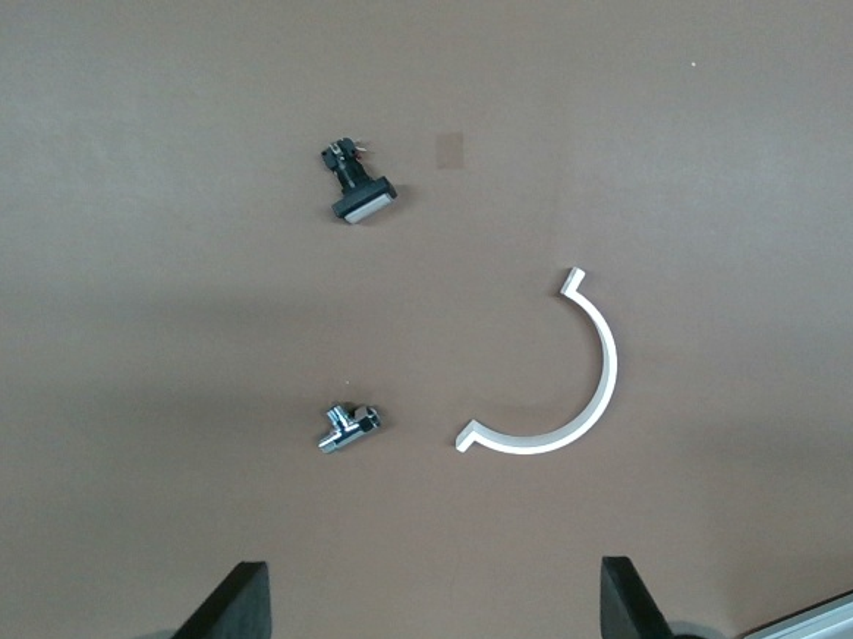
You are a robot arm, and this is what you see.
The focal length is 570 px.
Determine whether the white curved strip near [474, 433] is positioned to the right of the gripper in the frame. Yes or no?

Yes

what's the forward distance to the white curved strip near [474, 433] from the fingertips along the gripper's pointing direction

Something like 347 mm.

